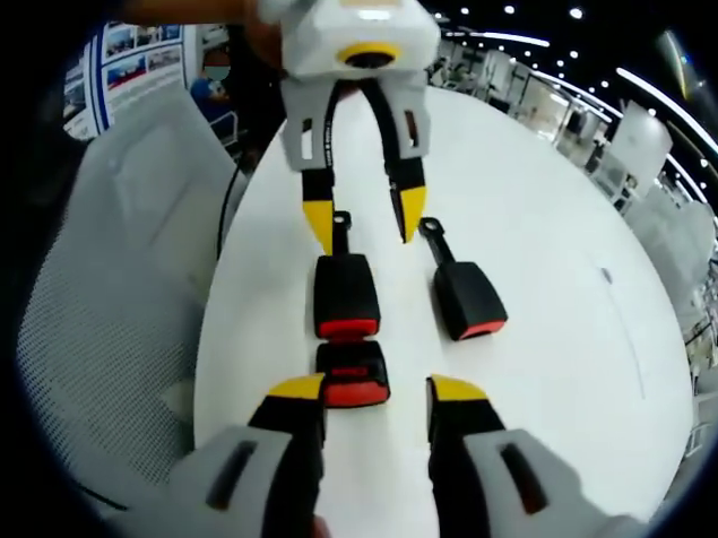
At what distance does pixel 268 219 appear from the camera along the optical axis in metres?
0.262

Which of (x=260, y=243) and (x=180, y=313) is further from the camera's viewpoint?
(x=260, y=243)

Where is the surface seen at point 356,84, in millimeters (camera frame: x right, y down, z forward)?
(-3, -130, 132)

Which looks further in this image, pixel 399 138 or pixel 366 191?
pixel 366 191

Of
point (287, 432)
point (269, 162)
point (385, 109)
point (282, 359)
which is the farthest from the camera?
point (269, 162)

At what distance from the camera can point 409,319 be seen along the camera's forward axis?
0.649 feet

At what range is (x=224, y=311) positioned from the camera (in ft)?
0.616

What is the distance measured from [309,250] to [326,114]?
0.138 meters

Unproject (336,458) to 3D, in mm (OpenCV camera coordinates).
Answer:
(-17, 130, 126)

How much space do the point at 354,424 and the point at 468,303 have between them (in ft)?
0.421

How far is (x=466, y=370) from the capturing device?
0.171 m

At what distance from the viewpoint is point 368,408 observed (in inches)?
5.93

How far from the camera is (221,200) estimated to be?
0.274 metres

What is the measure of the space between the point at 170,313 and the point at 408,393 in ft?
0.732

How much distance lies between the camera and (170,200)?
0.603 feet

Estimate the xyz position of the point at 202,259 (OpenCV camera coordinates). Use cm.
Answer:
(-18.3, -1.2, 23.7)

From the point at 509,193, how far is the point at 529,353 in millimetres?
302

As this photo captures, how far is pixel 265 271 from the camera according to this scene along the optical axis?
217mm

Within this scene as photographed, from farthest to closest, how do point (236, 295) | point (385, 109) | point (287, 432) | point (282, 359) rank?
point (236, 295) > point (282, 359) > point (385, 109) > point (287, 432)

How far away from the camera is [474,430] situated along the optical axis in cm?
5.9

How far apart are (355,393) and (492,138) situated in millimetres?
772

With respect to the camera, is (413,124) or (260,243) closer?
(413,124)

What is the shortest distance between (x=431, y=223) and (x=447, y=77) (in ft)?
18.415
